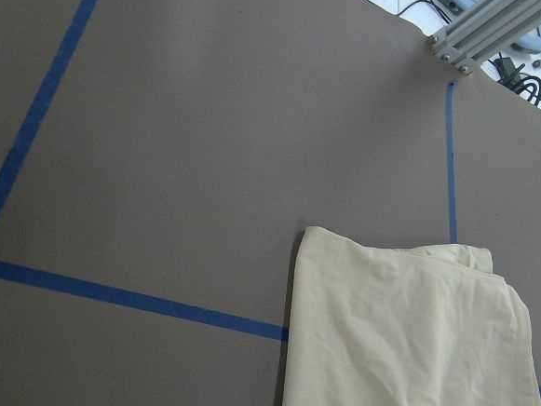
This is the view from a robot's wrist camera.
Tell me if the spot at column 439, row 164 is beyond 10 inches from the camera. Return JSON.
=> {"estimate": true}
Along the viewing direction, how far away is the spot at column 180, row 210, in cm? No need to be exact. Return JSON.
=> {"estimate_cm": 32}
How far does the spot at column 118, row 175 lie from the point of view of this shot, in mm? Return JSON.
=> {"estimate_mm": 310}
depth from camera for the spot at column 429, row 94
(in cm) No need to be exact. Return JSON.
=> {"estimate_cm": 52}
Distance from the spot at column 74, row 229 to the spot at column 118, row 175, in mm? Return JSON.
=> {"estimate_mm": 49}
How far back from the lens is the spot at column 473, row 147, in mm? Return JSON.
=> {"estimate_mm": 525}
